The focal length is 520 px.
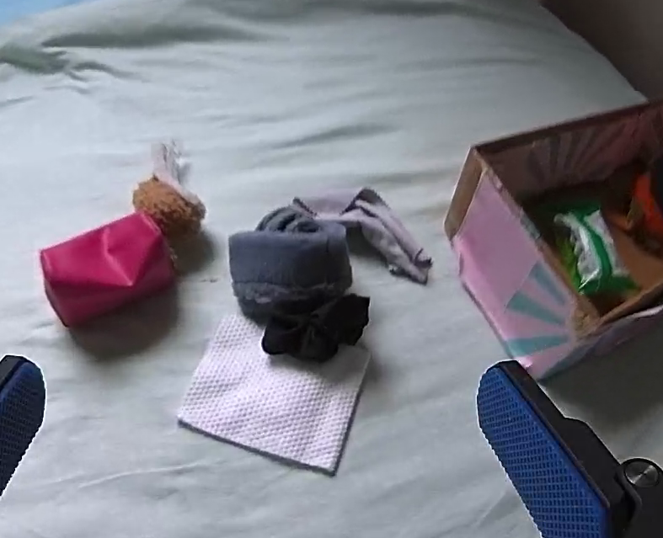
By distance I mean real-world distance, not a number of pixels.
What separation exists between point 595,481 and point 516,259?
0.314m

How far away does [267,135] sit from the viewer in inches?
20.36

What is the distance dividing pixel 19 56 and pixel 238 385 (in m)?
0.507

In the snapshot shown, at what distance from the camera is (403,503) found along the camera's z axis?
1.093 ft

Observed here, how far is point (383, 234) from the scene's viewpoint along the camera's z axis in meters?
0.436

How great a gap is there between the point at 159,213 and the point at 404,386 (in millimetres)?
232

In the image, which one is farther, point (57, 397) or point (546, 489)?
point (57, 397)

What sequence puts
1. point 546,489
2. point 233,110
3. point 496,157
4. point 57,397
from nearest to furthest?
point 546,489, point 57,397, point 496,157, point 233,110

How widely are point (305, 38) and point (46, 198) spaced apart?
0.380 m

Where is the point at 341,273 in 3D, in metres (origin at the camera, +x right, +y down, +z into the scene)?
(0.007, 0.003, 0.378)

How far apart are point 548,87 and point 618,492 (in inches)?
26.34

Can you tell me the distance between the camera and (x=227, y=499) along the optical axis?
0.319 meters

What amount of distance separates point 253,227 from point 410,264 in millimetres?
140

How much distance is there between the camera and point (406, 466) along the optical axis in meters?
0.349

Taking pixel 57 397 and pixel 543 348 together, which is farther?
pixel 543 348

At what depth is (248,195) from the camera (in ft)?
1.539

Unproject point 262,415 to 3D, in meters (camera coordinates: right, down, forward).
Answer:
(-0.046, 0.104, 0.353)

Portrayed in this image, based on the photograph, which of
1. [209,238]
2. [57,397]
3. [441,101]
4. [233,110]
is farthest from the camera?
[441,101]

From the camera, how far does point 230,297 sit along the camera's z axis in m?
0.410

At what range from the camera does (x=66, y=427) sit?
1.068 feet

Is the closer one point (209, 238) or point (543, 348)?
point (543, 348)

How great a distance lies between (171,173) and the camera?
0.437 metres

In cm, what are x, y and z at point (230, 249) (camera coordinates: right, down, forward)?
(-7.8, -1.5, 39.5)
